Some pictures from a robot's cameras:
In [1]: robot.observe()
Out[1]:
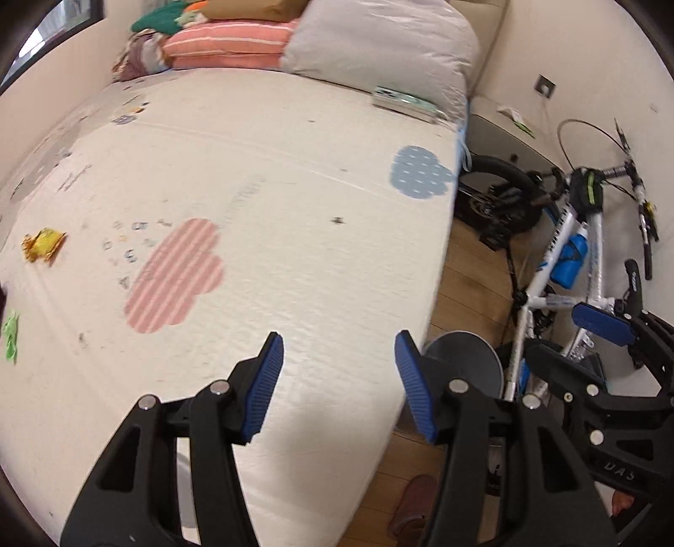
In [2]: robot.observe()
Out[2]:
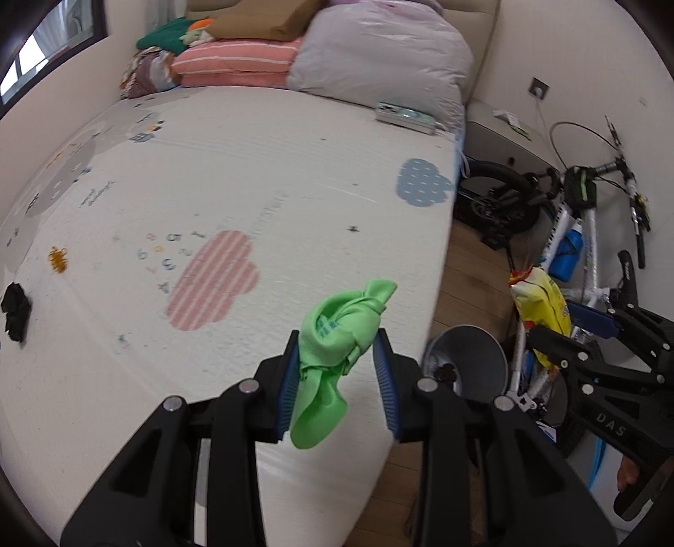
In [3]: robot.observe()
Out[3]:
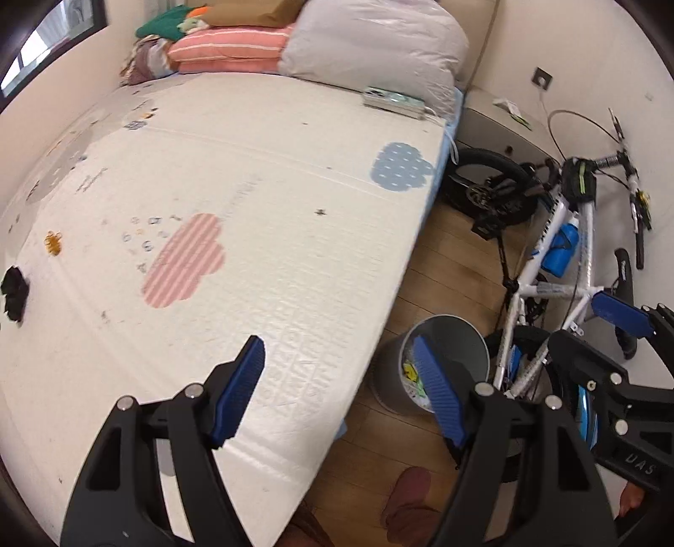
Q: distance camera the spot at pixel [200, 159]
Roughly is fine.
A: Roughly 41 cm
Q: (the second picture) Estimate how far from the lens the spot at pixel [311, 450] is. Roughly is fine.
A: Roughly 21 cm
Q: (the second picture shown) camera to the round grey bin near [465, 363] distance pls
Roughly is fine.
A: Roughly 66 cm
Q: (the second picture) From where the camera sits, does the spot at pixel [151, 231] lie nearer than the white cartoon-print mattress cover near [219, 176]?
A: Yes
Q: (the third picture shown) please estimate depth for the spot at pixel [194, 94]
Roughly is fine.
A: Roughly 56 cm
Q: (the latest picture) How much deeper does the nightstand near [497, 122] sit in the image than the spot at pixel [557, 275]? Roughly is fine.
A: Roughly 16 cm
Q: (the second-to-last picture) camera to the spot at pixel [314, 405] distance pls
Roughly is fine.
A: Roughly 10 cm
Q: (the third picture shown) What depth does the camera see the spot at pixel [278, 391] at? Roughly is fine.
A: Roughly 25 cm
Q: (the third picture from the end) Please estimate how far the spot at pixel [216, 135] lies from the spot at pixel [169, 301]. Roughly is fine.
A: Roughly 32 cm
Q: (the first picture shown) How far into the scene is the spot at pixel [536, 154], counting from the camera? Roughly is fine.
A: Roughly 63 cm
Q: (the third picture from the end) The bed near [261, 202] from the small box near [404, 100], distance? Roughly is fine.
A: Roughly 42 cm
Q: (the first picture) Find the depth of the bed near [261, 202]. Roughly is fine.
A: Roughly 31 cm
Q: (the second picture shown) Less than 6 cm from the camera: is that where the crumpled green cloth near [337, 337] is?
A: No
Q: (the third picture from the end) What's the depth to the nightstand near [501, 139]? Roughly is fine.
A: Roughly 68 cm
